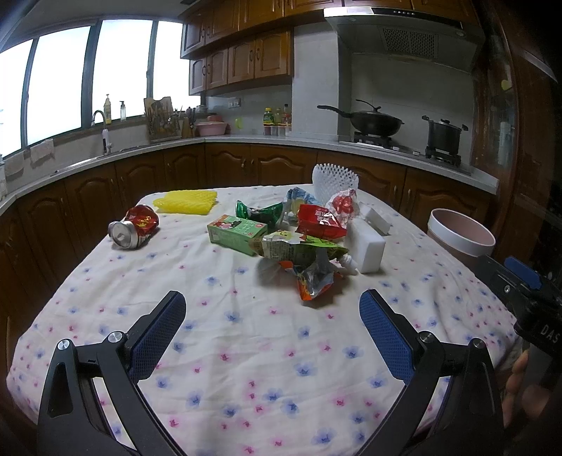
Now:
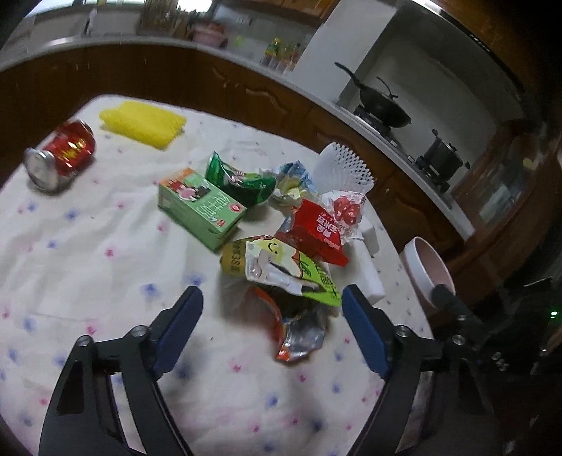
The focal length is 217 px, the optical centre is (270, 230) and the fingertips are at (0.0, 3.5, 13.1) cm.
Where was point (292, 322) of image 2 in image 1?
[304, 272]
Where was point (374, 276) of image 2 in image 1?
[373, 233]
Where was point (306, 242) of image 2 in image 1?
[312, 230]
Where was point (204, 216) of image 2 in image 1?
[239, 233]
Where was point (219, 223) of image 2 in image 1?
[249, 234]
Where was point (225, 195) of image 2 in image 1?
[251, 221]
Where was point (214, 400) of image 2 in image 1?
[257, 333]
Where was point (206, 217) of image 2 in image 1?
[240, 233]
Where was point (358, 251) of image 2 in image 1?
[355, 224]
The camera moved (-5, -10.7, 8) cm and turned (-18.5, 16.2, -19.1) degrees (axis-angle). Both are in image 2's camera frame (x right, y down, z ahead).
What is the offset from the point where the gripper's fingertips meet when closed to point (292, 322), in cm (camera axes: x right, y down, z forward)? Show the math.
Match in image 1: (304, 272)
Lens distortion: small
With the camera's turn undone = (304, 272) rotated by (18.5, -16.2, 19.1) degrees = (239, 201)
Parallax in y = 201 - 322 = -121 px
Pixels from centre = 201 - 230 = -29 px
Depth = (focal length * move down - pixels from centre * move ahead) / parallax = (217 * (-10.7) - (-29) * 8) / (-121) = (-2321.9 - (-232)) / (-121) = -2089.9 / (-121) = 17.3 cm
Right of the camera ~ 1.8 cm
Down from the camera ~ 7.9 cm
From the fingertips = (right, down, depth) - fingertips = (1.8, 7.9, 17.3) - (0.0, 3.5, 13.1) = (1.8, 4.4, 4.2) cm
Between the fingers? no
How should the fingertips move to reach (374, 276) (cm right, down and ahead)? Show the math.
Match in image 1: (373, 233)
Lens distortion: noticeable, but triangulation still works here
With the camera's turn undone = (373, 233) rotated by (18.5, -16.2, 19.1) degrees = (313, 187)
Parallax in y = 187 - 276 = -89 px
Pixels from centre = 187 - 230 = -43 px
Depth = (focal length * move down - pixels from centre * move ahead) / parallax = (217 * (-10.7) - (-43) * 8) / (-89) = (-2321.9 - (-344)) / (-89) = -1977.9 / (-89) = 22.2 cm
Right of the camera ~ 11.9 cm
Down from the camera ~ 5.3 cm
From the fingertips = (right, down, depth) - fingertips = (11.9, 5.3, 22.2) - (0.0, 3.5, 13.1) = (11.9, 1.8, 9.1) cm
Between the fingers? no
